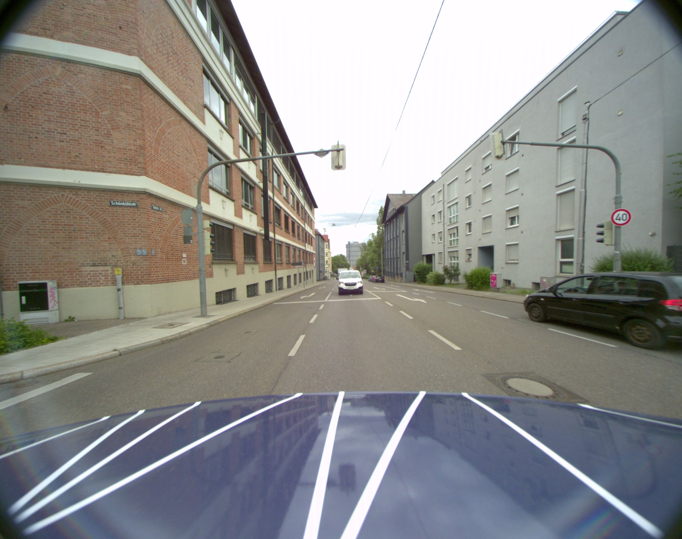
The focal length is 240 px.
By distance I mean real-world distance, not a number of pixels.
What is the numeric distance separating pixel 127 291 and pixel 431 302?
42.0 feet

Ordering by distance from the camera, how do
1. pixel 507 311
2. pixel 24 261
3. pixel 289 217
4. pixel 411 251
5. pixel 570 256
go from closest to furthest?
1. pixel 24 261
2. pixel 507 311
3. pixel 570 256
4. pixel 289 217
5. pixel 411 251

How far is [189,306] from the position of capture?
9905 mm

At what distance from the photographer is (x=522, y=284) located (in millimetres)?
17541

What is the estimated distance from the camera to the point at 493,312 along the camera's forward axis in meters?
9.65

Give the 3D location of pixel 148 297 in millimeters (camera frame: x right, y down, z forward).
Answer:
(-6348, 813, 7823)

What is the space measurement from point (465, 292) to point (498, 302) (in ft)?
18.6

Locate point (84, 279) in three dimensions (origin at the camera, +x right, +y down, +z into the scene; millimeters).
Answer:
(-7827, 220, 7255)

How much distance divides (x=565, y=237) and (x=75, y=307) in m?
22.4

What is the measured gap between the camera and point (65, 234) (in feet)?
23.2

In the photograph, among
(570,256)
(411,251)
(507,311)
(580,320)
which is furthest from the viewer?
(411,251)

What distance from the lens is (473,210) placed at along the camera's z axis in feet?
78.0

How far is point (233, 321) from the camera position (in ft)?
29.1

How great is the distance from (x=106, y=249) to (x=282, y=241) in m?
17.9

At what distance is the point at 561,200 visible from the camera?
14415mm

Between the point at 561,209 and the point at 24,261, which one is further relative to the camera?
the point at 561,209

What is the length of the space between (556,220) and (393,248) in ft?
113

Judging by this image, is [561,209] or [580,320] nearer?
[580,320]

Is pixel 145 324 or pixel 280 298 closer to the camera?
pixel 145 324

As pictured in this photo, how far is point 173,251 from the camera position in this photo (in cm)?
906

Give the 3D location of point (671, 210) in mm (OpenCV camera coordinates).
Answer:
(13502, -2540, 9810)

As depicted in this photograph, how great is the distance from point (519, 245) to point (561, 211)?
3877mm

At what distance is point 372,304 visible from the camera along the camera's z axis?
12.0 m
